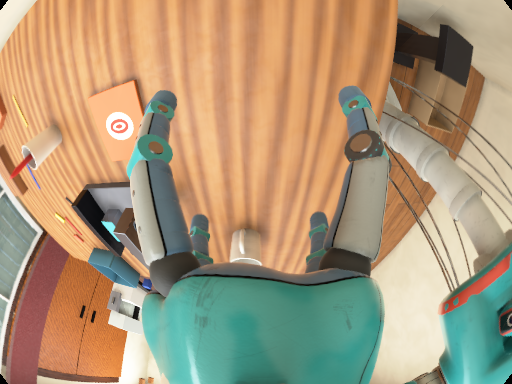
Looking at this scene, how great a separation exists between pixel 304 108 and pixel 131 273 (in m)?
1.05

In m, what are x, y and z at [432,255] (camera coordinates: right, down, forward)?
(2.126, 0.765, 1.475)

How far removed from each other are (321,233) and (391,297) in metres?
3.33

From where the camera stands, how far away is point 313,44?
0.21 m

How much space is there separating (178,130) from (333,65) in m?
0.29

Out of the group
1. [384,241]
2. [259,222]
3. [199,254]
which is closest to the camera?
[199,254]

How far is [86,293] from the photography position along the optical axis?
5.157 feet

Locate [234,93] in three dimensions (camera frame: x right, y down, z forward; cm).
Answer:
(-3.5, -15.8, 27.5)

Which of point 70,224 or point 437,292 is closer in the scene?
point 70,224

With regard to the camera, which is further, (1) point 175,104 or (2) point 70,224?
(2) point 70,224

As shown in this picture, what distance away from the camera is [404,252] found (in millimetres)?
2034

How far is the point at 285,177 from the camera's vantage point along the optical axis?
394 mm

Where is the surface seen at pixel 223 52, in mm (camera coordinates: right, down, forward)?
(-49, -209, 227)

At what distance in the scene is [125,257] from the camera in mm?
719

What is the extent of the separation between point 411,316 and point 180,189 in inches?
122.19

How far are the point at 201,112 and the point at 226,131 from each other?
5.7cm

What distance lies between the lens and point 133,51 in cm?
20.5

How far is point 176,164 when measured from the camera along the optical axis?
0.37 m

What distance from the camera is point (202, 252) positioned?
0.12 meters

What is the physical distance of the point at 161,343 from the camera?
3.2 centimetres

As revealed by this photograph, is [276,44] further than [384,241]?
No

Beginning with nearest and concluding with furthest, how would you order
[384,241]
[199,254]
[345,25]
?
[199,254] → [345,25] → [384,241]

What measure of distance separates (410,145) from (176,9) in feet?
2.37
